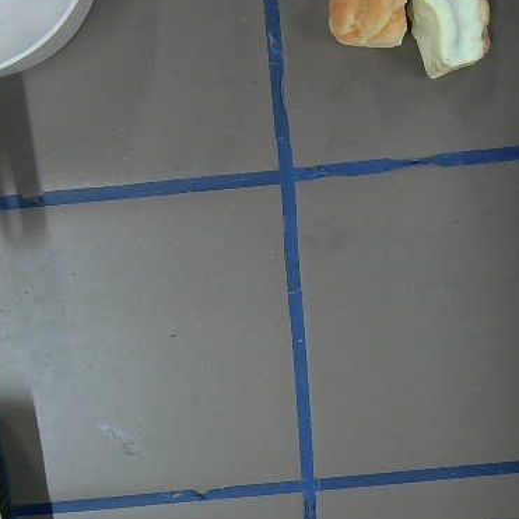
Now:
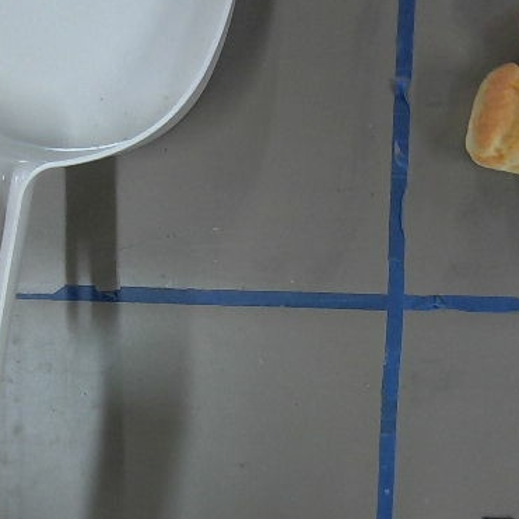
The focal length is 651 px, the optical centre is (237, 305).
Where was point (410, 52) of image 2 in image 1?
out of view
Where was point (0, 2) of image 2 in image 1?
out of view
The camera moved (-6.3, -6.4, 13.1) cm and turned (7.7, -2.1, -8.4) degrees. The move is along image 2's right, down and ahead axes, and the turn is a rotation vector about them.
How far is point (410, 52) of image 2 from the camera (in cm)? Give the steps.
Match in image 1: out of view, so can't triangulate
Depth ≈ 33.3 cm
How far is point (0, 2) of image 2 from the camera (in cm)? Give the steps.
Match in image 1: out of view, so can't triangulate
Depth ≈ 34.1 cm
